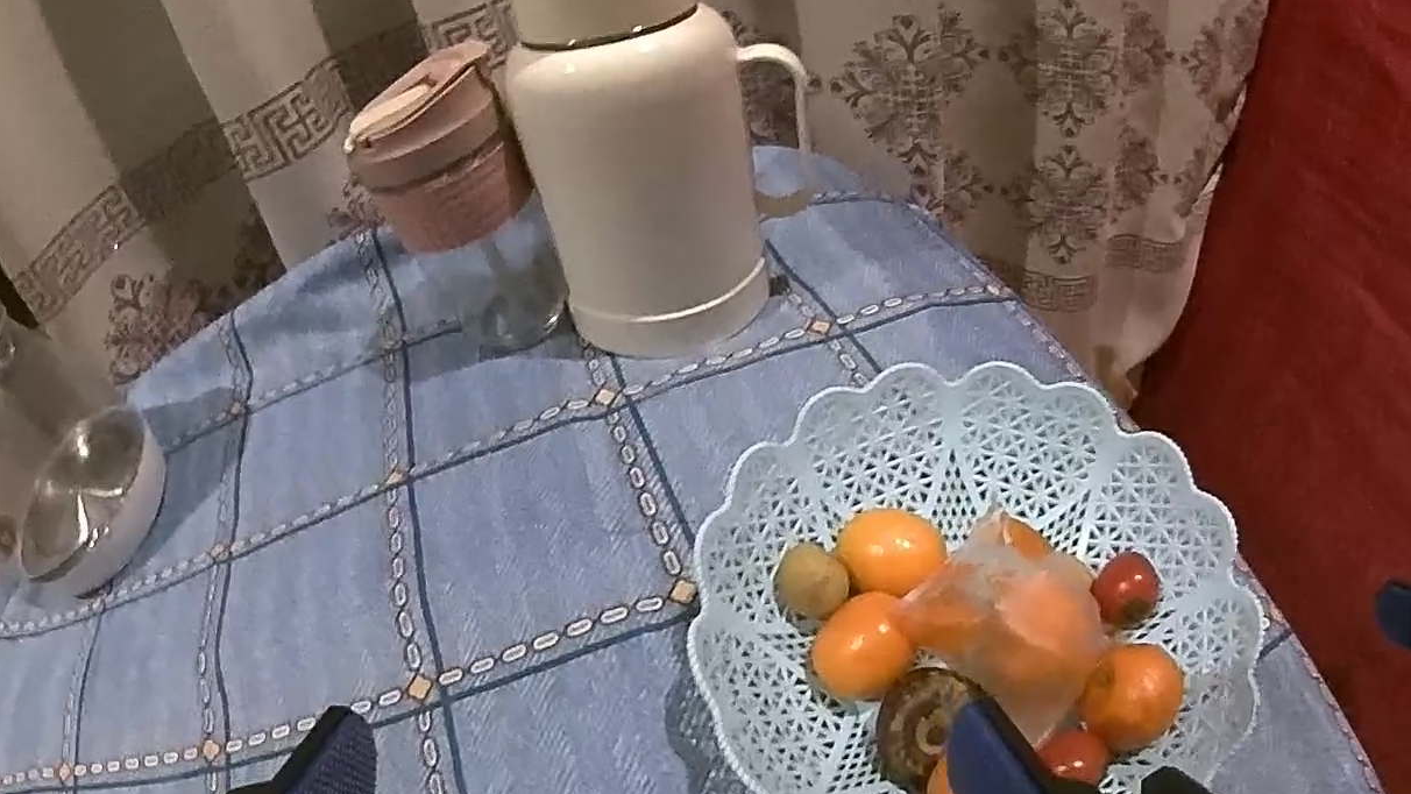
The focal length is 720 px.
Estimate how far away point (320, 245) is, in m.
0.454
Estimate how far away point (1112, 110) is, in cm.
53.5
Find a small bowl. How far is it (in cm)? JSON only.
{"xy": [90, 495], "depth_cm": 40.0}
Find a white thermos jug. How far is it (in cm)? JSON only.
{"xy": [645, 122], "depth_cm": 29.8}
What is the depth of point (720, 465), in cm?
34.3
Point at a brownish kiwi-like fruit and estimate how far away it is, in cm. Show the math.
Position in the image: (808, 576)
Edges: (781, 555), (835, 609)
Span in pixels = sqrt((835 - 781)^2 + (609 - 555)^2) = 76 px
True span ≈ 2.9 cm
Distance = focal length * true span / span in pixels = 720 * 2.9 / 76 = 27.5 cm
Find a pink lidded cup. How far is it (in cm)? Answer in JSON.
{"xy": [433, 151], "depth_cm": 30.7}
